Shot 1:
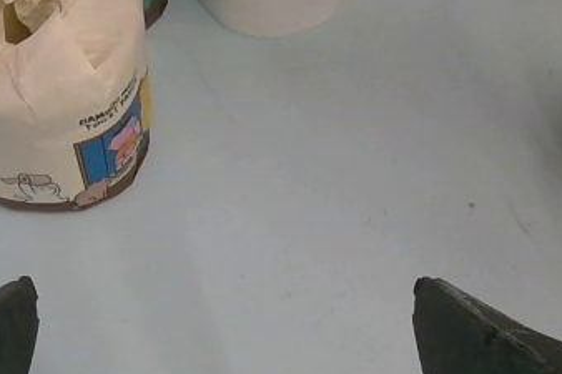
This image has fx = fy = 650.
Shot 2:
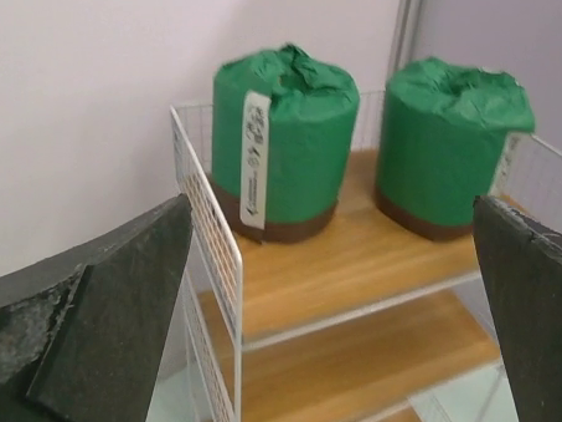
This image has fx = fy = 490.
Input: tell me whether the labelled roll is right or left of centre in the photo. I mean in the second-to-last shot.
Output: left
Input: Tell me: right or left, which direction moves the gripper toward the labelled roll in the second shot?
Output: right
